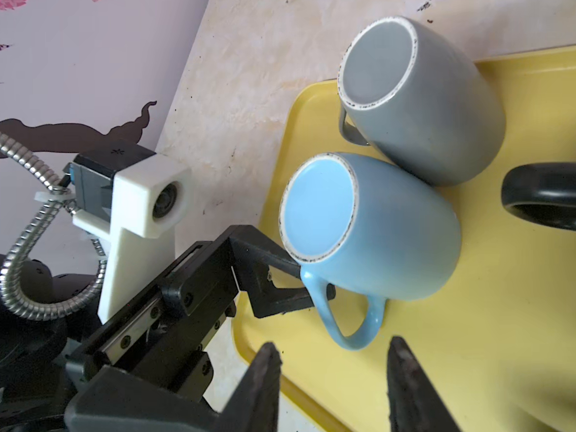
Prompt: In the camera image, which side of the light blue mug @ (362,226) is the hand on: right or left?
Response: left

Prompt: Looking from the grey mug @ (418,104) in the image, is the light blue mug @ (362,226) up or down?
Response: down

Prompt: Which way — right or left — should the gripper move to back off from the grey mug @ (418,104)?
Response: left

